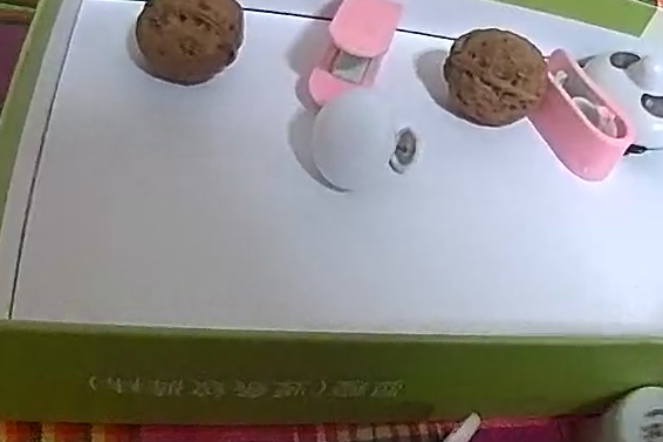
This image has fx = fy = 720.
camera-nearest of the pink clip at 573,117 and the white ball at 359,144 = The white ball.
the box at 163,260 depth from viewpoint = 15.6 cm.
the pink clip at 573,117 aperture needed = 3.3 cm.
estimated width of the white ball at 359,144 = 2.4 cm.
